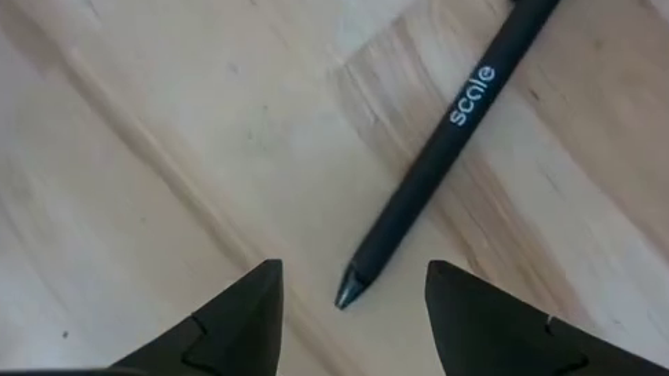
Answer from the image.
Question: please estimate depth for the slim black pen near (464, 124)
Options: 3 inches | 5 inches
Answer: 5 inches

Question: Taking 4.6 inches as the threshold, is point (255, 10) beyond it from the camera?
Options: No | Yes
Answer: Yes

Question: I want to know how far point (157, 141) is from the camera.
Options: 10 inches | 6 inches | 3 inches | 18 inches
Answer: 6 inches

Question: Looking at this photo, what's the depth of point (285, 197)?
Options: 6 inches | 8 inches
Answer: 6 inches

